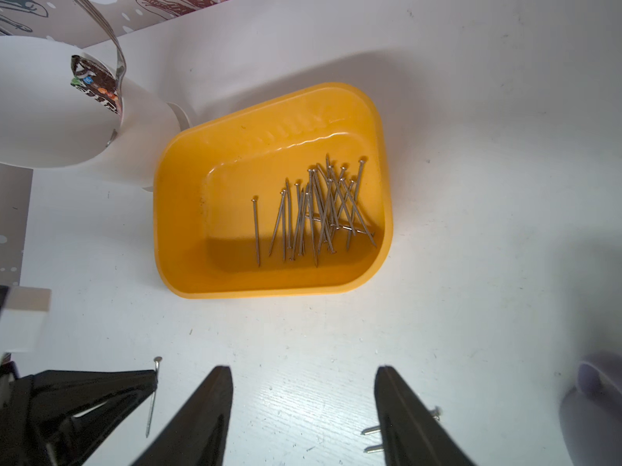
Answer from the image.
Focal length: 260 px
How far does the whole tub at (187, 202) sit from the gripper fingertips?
10.8 in
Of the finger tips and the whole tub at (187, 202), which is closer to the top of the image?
the whole tub at (187, 202)
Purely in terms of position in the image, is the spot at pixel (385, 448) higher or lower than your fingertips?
lower
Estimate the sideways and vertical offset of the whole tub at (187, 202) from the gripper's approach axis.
left by 5.6 in; down by 1.0 in
